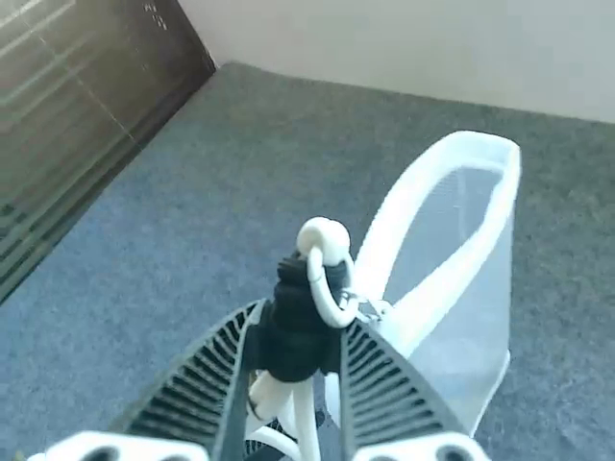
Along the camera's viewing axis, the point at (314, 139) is 23 inches out.
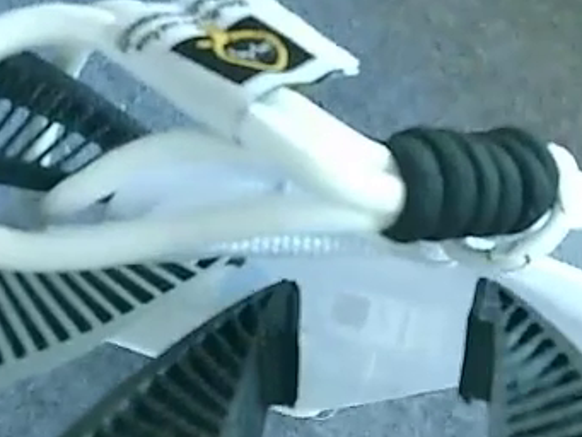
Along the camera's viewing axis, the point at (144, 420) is 4 inches out.
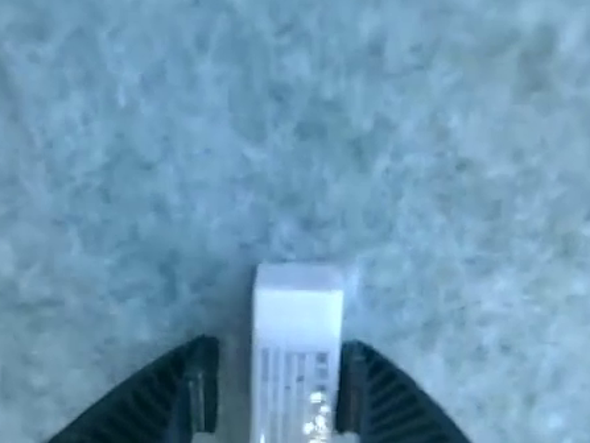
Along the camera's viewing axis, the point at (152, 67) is 4 inches out.
